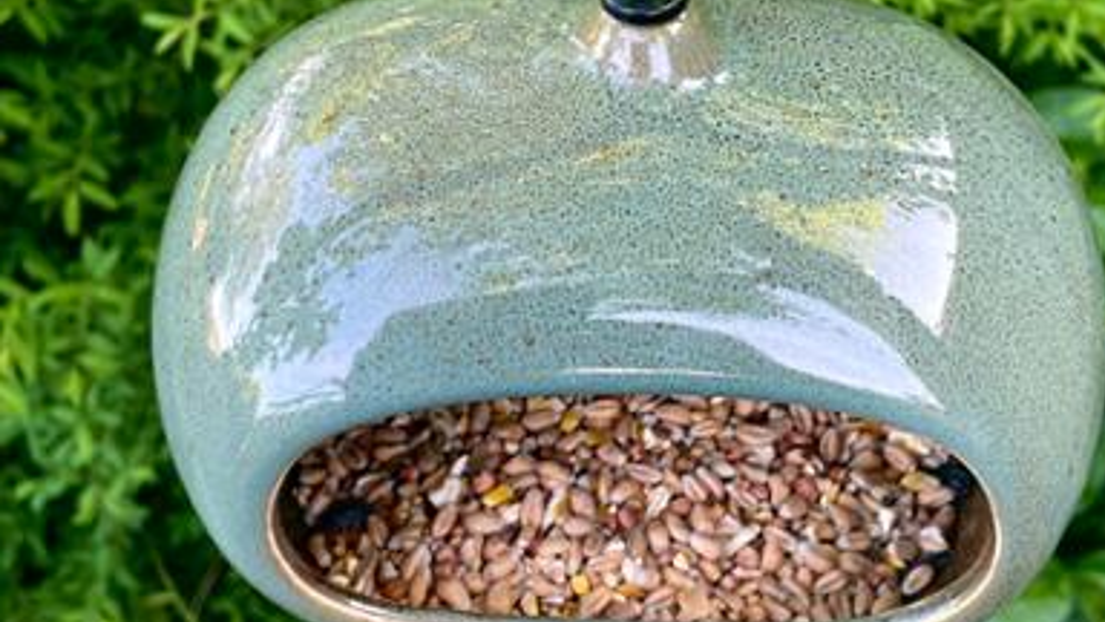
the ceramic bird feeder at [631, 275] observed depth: 59.6cm
